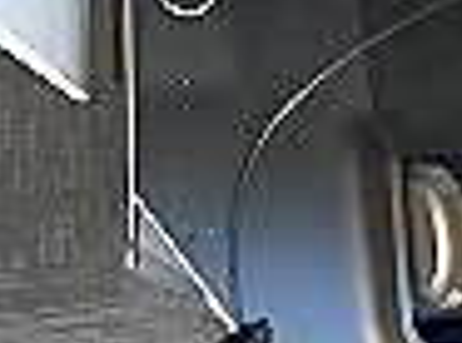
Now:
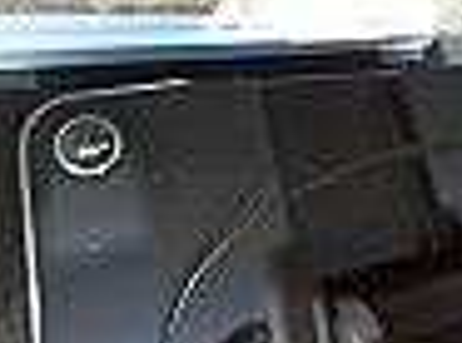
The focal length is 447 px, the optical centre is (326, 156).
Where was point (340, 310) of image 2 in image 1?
[417, 172]
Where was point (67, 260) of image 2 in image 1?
[160, 90]
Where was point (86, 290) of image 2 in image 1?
[175, 120]
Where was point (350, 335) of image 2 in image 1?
[424, 190]
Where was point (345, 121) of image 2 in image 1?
[436, 13]
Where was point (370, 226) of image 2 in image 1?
[452, 117]
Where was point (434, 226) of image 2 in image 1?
out of view
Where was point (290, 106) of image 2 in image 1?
out of view
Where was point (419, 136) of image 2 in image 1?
out of view
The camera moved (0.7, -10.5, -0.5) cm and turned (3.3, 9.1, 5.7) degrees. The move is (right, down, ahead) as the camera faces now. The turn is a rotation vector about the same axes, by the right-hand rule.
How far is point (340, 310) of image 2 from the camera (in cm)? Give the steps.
Same point in image 1: (417, 172)
Lens distortion: small
With the camera's turn undone = (417, 172) rotated by (-3.3, -9.1, -5.7) degrees = (347, 192)
Shift in y = 192 - 310 = -118 px
Pixels from centre = 192 - 156 = 36 px
Depth = (focal length * move down - pixels from centre * move ahead) / shift = (447 * (-10.5) - 36 * (-0.5)) / (-118) = (-4693.5 - (-18)) / (-118) = -4675.5 / (-118) = 39.6 cm
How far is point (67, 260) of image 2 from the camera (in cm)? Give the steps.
Same point in image 1: (160, 90)
Lens distortion: small
With the camera's turn undone = (160, 90) rotated by (-3.3, -9.1, -5.7) degrees = (70, 134)
Shift in y = 134 - 260 = -126 px
Pixels from centre = 134 - 156 = -22 px
Depth = (focal length * move down - pixels from centre * move ahead) / shift = (447 * (-10.5) - (-22) * (-0.5)) / (-126) = (-4693.5 - 11) / (-126) = -4704.5 / (-126) = 37.3 cm
